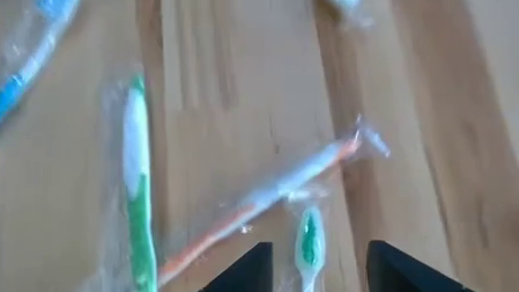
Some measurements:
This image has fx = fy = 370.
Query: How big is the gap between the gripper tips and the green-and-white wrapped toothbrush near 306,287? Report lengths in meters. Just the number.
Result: 0.069
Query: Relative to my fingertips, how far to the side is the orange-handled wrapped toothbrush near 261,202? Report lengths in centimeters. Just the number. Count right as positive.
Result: -2.4
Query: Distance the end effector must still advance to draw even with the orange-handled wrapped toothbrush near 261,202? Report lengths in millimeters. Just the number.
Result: 67
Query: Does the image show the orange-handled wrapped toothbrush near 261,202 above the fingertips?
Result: yes
